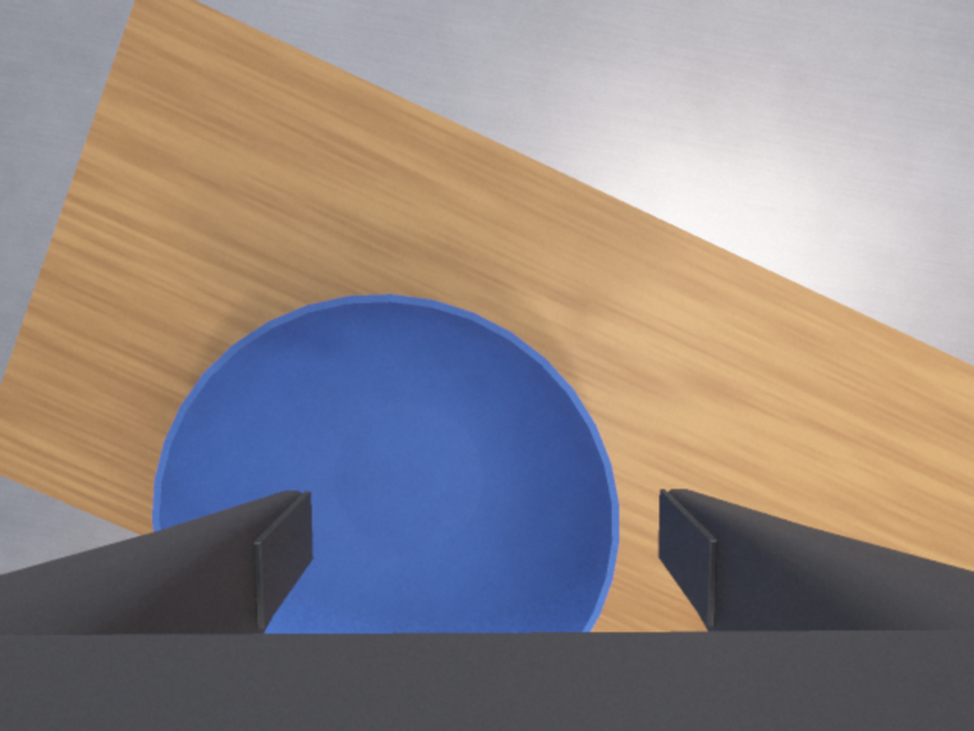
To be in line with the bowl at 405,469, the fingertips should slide 41 millimeters left.
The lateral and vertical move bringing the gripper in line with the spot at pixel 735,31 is 119 millimeters right and 186 millimeters up.
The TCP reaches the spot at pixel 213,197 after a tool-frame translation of 135 millimeters left, 110 millimeters up and 160 millimeters forward.
